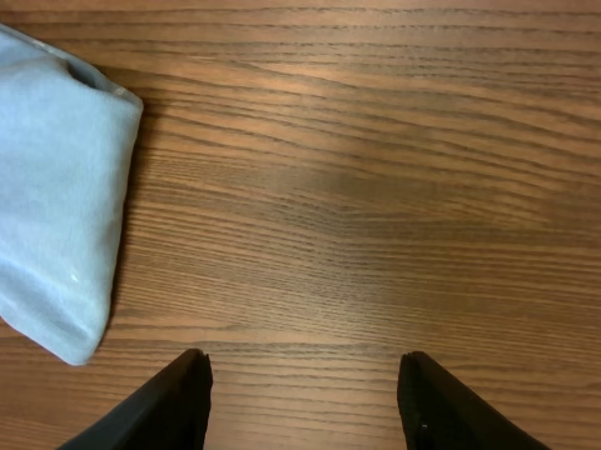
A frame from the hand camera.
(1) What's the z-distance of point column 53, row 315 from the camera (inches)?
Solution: 11.0 inches
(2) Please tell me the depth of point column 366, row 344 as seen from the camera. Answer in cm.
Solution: 26.2 centimetres
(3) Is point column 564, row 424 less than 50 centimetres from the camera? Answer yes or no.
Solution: yes
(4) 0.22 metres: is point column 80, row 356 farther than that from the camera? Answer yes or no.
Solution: yes
